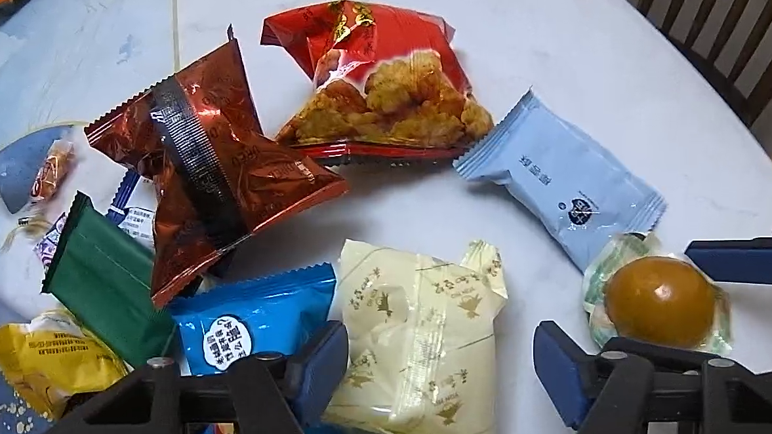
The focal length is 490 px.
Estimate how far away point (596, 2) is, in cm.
31.0
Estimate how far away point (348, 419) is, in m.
0.140
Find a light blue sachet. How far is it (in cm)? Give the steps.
Location: (561, 177)
Opposite edges: (492, 131), (623, 233)
Apparent size = sqrt((623 - 492)^2 + (233 - 131)^2) = 166 px
Real size: about 7.3 cm
Depth = focal length * real size / apparent size = 490 * 7.3 / 166 = 21.5 cm
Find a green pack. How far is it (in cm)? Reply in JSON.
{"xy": [98, 269], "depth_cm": 17.6}
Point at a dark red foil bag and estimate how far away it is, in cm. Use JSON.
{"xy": [209, 170], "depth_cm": 15.6}
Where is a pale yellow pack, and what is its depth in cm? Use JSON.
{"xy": [419, 335], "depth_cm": 14.7}
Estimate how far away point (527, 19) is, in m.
0.295
